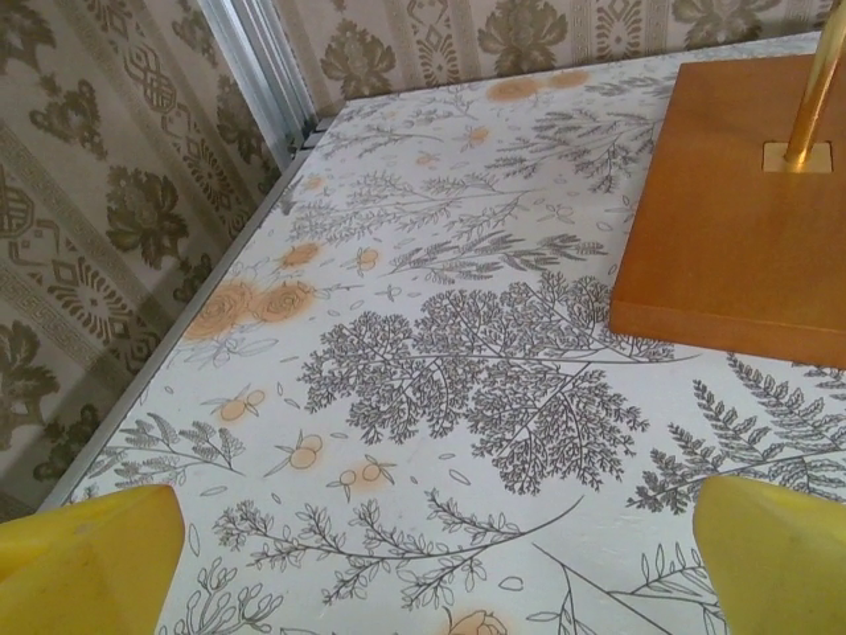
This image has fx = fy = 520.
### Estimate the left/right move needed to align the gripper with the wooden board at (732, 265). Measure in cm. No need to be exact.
11cm right

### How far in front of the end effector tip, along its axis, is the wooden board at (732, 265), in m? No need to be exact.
0.11m

